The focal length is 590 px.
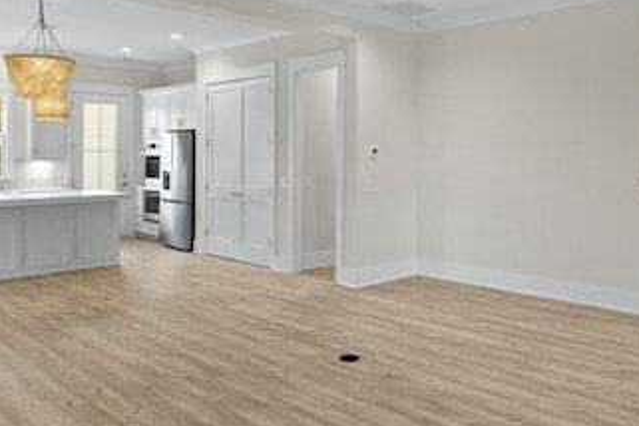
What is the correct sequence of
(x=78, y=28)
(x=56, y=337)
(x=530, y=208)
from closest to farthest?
(x=56, y=337), (x=530, y=208), (x=78, y=28)

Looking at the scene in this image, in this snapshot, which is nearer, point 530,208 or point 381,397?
point 381,397

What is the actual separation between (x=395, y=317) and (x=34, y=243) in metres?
4.37

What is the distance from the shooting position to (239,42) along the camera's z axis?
7519mm

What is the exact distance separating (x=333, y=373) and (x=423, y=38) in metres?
4.11

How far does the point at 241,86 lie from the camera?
24.7 ft

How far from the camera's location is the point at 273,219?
7.16 m

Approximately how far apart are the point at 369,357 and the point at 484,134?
2.89m

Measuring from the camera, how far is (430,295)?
19.0ft

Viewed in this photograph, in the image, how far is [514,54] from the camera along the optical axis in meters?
5.60

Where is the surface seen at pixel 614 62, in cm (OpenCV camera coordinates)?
(263, -134, 490)

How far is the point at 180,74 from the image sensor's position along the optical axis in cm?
1005

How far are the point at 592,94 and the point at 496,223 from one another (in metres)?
1.60

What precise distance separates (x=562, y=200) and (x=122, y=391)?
157 inches

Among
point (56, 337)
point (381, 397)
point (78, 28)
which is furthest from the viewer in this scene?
point (78, 28)

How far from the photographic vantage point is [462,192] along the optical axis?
621 centimetres

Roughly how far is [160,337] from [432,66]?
3.93m

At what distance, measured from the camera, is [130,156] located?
10147 millimetres

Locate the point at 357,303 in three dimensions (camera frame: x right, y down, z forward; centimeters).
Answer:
(38, 82, 558)

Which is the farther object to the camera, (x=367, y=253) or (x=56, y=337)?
(x=367, y=253)

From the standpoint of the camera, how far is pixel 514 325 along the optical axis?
473cm

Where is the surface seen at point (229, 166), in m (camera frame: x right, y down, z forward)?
(-1.13, -0.64, 7.79)

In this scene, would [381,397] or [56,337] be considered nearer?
[381,397]
